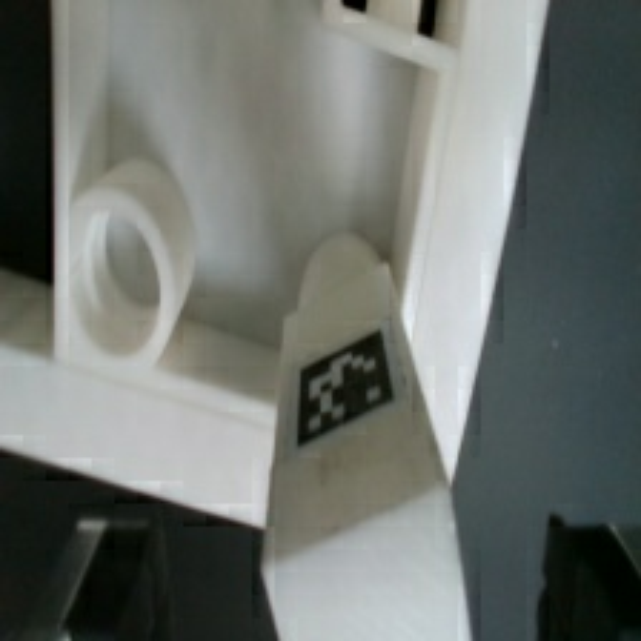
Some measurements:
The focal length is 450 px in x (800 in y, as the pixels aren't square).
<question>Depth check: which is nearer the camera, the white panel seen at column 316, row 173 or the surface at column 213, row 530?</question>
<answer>white panel seen at column 316, row 173</answer>
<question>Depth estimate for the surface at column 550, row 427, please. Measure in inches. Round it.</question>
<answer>7</answer>
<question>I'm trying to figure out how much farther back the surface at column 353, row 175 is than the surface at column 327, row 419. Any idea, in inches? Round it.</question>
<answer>2</answer>
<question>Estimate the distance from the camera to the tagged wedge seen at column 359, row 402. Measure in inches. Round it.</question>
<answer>4</answer>
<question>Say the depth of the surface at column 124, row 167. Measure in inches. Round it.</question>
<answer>6</answer>
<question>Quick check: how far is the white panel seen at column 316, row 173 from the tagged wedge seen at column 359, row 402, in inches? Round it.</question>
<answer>3</answer>
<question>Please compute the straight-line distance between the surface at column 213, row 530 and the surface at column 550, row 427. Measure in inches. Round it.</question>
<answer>5</answer>
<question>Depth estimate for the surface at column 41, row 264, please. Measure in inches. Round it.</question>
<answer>6</answer>
